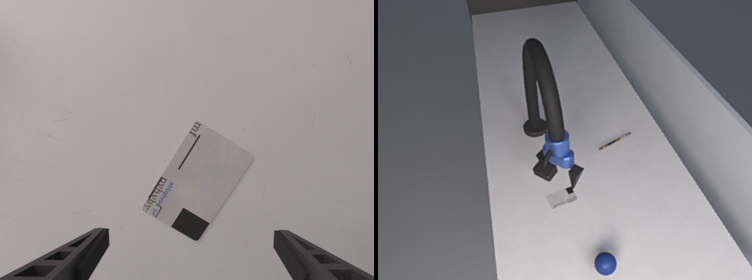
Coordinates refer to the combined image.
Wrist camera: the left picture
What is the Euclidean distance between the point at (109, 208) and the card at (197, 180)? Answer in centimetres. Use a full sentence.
Between the point at (109, 208) and the card at (197, 180), the distance is 7.7 centimetres.
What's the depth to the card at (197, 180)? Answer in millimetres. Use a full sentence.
The card at (197, 180) appears at a camera distance of 185 millimetres.
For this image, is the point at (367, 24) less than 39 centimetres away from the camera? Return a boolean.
True
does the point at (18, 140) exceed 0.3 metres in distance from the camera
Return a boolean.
False
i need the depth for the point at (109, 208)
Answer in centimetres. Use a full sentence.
Along the camera's viewing axis, the point at (109, 208) is 19.2 centimetres out.
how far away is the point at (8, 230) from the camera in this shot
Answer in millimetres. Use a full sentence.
The point at (8, 230) appears at a camera distance of 198 millimetres.
